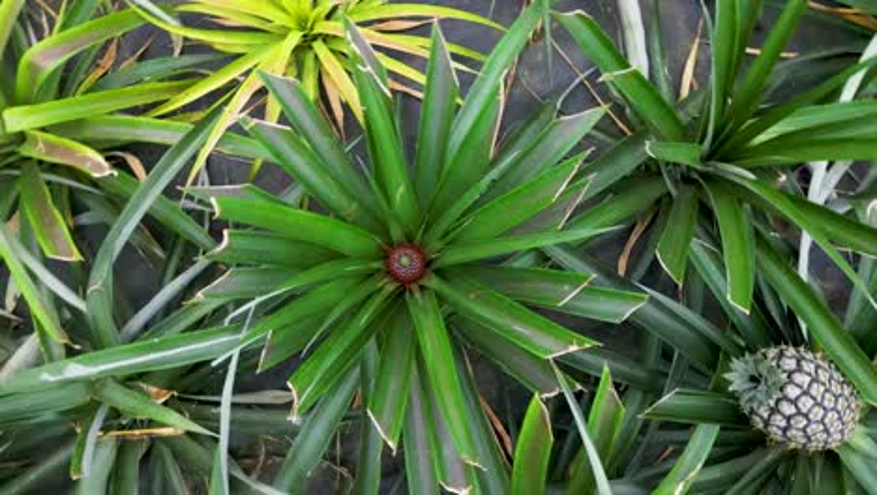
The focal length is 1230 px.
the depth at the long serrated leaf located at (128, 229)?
5.2 feet
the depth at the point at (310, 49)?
5.8 feet
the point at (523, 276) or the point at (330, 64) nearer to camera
The point at (523, 276)
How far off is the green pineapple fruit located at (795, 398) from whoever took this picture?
4.9 feet
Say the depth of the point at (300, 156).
4.7 feet
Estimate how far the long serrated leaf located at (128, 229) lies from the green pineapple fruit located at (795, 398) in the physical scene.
2.9 feet
